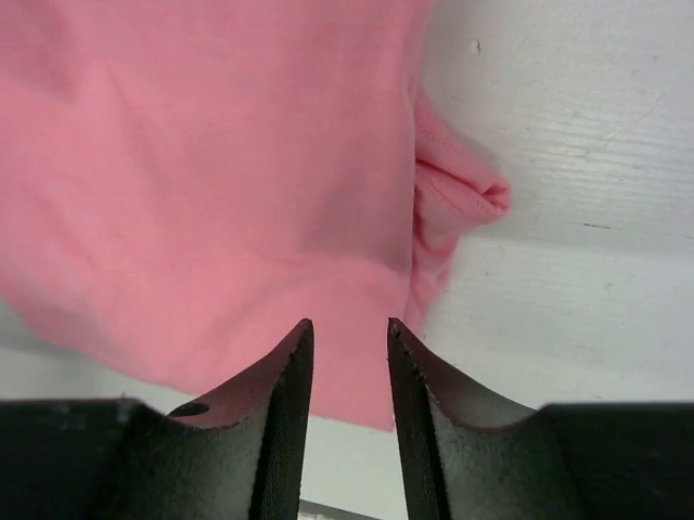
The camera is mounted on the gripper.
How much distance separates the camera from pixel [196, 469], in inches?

1.9 inches.

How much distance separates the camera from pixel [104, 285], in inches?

7.8 inches.

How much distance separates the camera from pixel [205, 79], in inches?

6.0 inches.

